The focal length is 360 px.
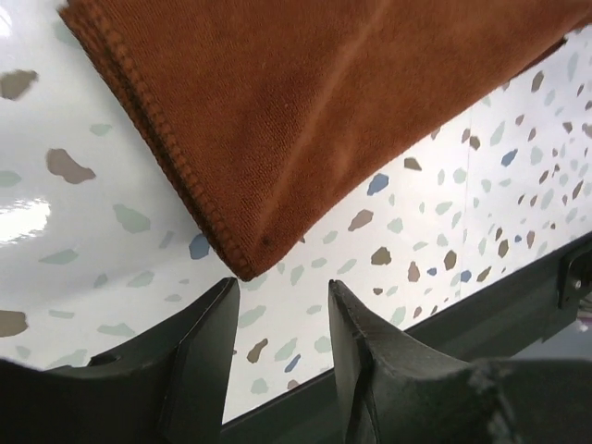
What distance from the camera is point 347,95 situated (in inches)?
7.76

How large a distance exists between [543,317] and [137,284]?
0.44m

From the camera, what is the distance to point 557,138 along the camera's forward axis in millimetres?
318

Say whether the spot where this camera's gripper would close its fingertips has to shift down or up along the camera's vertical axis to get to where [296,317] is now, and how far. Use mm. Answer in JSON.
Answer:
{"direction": "down", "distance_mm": 39}

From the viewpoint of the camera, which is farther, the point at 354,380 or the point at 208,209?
the point at 208,209

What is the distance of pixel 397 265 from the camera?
10.88 inches

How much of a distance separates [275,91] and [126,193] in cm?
8.7

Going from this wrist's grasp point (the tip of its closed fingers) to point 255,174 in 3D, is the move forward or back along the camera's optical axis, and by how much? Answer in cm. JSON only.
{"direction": "forward", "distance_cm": 2.9}

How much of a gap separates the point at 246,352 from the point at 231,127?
0.15 m

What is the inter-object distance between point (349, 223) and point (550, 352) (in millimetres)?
390

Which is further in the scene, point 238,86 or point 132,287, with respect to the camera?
point 132,287

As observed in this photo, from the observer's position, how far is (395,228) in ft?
0.86

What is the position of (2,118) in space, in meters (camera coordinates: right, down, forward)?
(-0.120, -0.042, 0.142)

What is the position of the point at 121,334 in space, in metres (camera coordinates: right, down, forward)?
(-0.098, 0.059, 0.194)

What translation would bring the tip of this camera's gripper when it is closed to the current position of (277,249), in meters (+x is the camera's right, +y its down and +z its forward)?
(-0.005, -0.011, 0.044)

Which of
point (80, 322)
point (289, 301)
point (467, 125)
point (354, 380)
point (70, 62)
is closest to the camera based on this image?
point (354, 380)

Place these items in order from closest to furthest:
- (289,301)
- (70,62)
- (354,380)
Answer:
1. (354,380)
2. (70,62)
3. (289,301)

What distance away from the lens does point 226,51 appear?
161mm

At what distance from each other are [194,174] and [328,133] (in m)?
0.07

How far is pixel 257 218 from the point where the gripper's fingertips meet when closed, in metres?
0.04

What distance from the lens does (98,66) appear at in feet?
0.48

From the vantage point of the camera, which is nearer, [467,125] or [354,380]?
[354,380]

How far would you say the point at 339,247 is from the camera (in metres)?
0.24

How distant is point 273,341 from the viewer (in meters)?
0.24

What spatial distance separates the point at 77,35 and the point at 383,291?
241 mm

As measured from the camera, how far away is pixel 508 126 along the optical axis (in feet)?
0.93

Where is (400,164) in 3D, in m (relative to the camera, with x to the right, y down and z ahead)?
(0.067, -0.041, 0.245)
